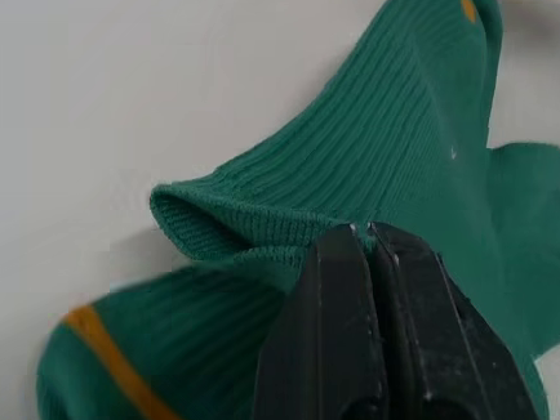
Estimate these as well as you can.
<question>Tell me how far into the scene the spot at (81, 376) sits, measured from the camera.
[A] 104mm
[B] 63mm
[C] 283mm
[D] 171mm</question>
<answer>[A] 104mm</answer>
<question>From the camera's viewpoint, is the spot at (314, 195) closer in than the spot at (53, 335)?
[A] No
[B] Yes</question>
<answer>[A] No</answer>
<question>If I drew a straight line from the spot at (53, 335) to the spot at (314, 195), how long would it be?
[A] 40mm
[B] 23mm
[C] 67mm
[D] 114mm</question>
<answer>[C] 67mm</answer>
